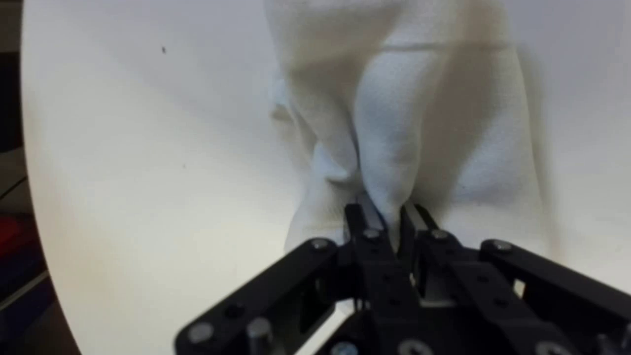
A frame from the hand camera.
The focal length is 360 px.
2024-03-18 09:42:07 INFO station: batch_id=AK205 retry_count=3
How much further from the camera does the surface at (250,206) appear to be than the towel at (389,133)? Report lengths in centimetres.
I'd say 5.4 cm.
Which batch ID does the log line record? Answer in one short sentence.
The batch ID is AK205.
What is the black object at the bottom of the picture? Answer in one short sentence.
It is the robot's gripper, with metal screws or pins visible on it.
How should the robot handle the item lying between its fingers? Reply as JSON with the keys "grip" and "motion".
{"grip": "pinch a fold firmly so it doesn't slip out", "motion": "lift slowly and keep it clear of snags"}
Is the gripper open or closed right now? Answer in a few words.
Closed or nearly closed
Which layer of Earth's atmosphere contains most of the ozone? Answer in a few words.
The stratosphere
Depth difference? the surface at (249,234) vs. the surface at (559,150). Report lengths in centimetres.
My estimate is 4.6 cm.
